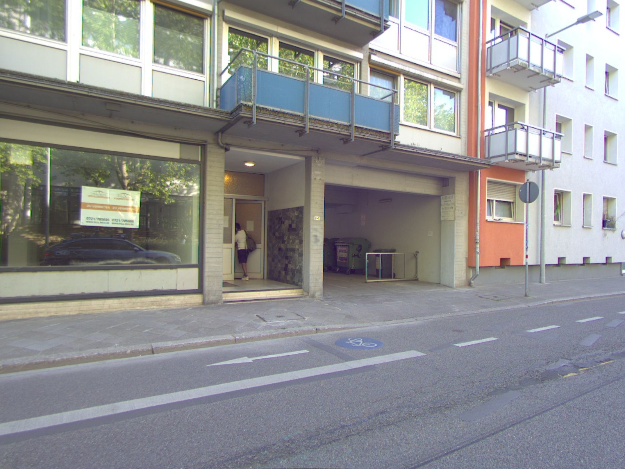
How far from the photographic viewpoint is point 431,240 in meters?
13.1

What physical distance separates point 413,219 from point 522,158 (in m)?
3.83

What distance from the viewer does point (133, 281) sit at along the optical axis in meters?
7.50

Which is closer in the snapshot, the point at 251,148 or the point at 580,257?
the point at 251,148

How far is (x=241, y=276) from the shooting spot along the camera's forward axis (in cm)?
1104

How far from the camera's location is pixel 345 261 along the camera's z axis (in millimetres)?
15349

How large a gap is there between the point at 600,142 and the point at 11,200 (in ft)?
74.3

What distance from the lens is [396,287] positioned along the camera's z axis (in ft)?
36.3

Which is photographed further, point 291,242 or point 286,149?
point 291,242

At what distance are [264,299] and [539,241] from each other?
10.8 m

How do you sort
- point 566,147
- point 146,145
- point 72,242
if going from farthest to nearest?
1. point 72,242
2. point 566,147
3. point 146,145

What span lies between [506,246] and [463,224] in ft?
7.17

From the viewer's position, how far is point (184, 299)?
315 inches

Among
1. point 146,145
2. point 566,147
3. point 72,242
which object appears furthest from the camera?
point 72,242

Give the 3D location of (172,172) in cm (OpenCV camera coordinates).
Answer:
(-356, -151, 972)

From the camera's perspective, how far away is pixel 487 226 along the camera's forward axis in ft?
41.9

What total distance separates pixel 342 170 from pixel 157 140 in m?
4.93

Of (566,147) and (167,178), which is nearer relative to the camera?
(167,178)

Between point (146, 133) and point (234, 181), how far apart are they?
12.0 feet

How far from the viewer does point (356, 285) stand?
35.6 ft

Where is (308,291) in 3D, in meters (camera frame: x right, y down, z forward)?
(-0.11, 1.34, 9.46)

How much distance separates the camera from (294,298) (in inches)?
354

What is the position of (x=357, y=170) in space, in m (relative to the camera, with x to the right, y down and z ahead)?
(1.26, -1.75, 10.88)
